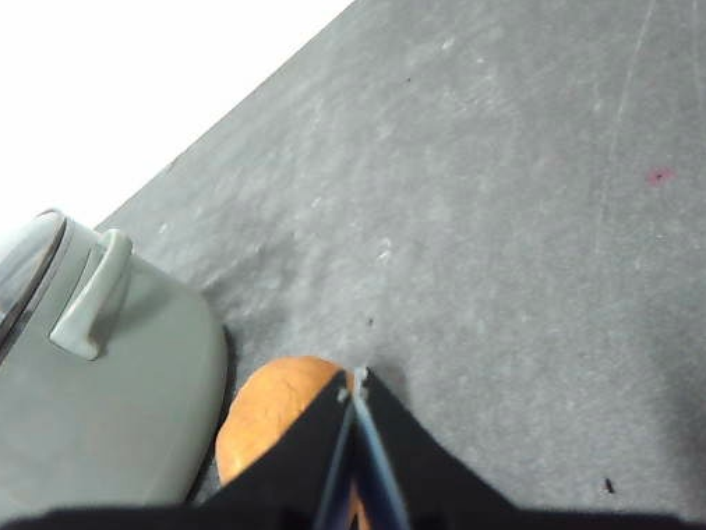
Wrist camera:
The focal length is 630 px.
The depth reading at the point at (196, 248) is 61.8 centimeters.
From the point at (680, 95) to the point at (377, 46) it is 35.7 centimeters.
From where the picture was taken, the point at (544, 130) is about 33.6 centimeters away.
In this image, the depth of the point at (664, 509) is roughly 18.8 centimeters.
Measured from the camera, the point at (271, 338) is 41.2 centimeters away.
